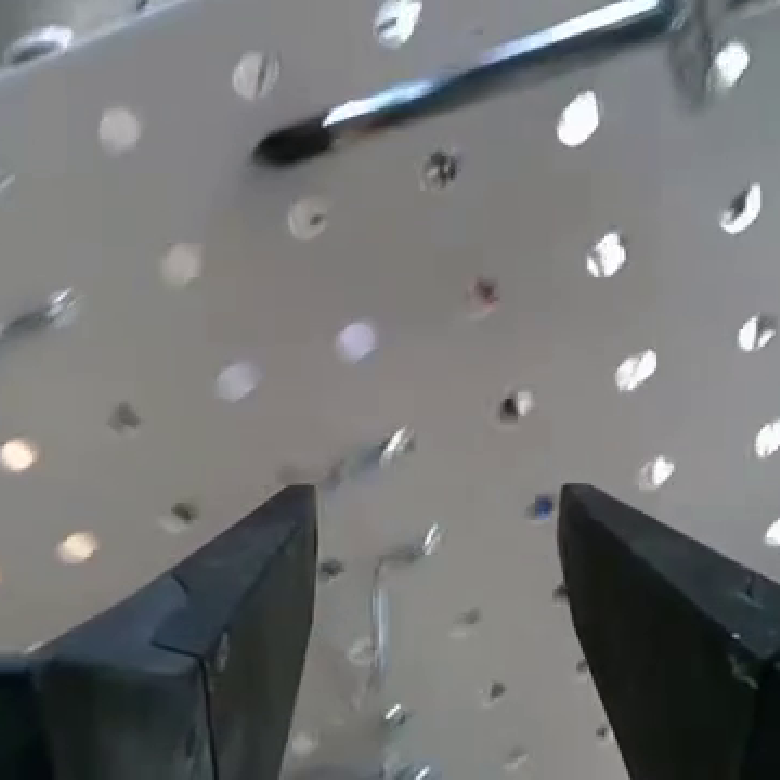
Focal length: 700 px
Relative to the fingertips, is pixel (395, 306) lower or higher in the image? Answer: higher
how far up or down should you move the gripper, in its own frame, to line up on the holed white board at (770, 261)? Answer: up 3.3 centimetres
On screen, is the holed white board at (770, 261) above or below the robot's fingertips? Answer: above
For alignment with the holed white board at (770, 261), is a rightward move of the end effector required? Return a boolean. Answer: true
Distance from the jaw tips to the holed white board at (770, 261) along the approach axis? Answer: 4.4 centimetres
